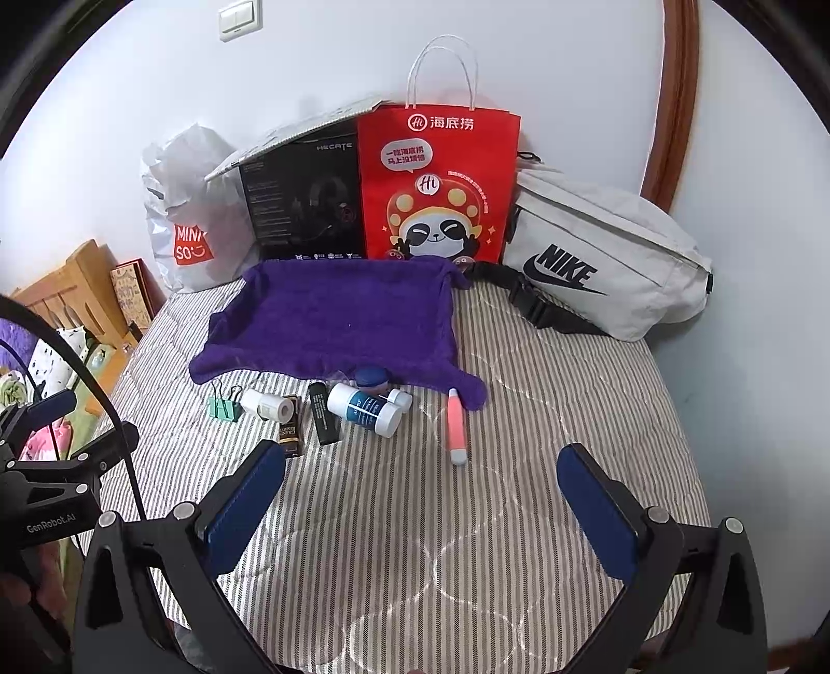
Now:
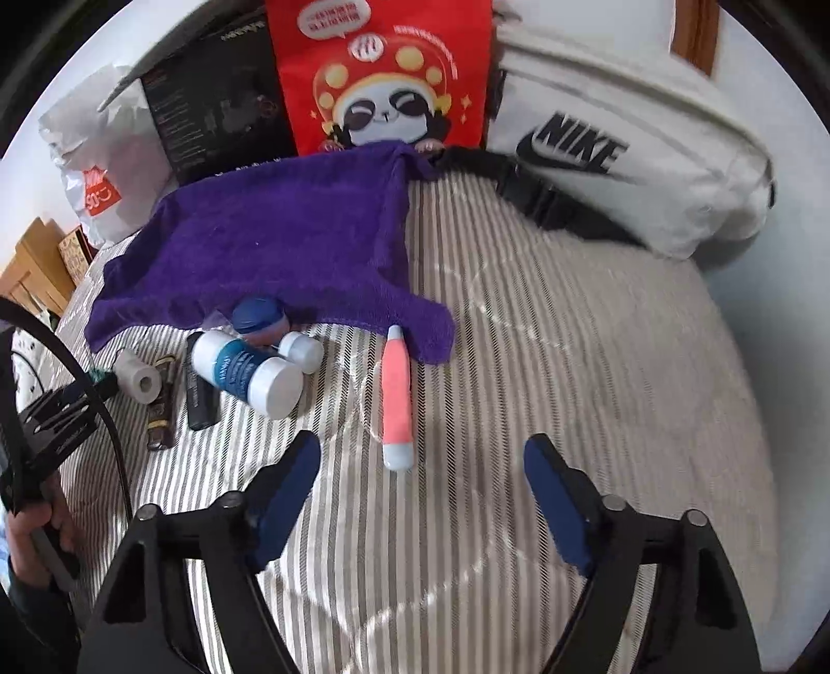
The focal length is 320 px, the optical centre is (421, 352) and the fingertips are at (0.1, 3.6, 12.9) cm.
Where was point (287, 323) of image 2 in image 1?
[388, 383]
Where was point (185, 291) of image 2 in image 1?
[294, 351]
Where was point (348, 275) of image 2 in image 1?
[421, 357]
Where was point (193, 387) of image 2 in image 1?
[322, 417]
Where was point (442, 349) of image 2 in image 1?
[479, 402]
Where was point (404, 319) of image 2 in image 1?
[459, 385]
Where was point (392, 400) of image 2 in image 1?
[454, 429]
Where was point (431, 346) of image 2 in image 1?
[472, 401]
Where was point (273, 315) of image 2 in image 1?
[383, 378]
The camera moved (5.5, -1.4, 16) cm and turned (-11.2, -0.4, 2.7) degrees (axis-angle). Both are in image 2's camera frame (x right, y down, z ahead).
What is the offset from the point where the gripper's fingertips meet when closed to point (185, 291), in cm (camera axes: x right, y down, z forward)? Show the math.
Same point in image 1: (294, 351)
Lens distortion: too large to triangulate
Depth ≈ 19.3 cm
Right of the camera ≈ -18.2 cm
Down from the camera ≈ -4.7 cm
Offset = (right, down, depth) - fingertips = (-18.2, -4.7, 19.3) - (0.1, 3.6, 12.9) = (-18.3, -8.3, 6.4) cm
Between the fingers? no
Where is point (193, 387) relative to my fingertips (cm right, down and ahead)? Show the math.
Same point in image 1: (322, 417)
Lens distortion: too large to triangulate
Depth ≈ 18.3 cm
Right of the camera ≈ -16.2 cm
Down from the camera ≈ 2.5 cm
Offset = (right, down, depth) - fingertips = (-16.2, 2.5, 18.3) - (0.1, 3.6, 12.9) = (-16.3, -1.1, 5.4) cm
Between the fingers? no
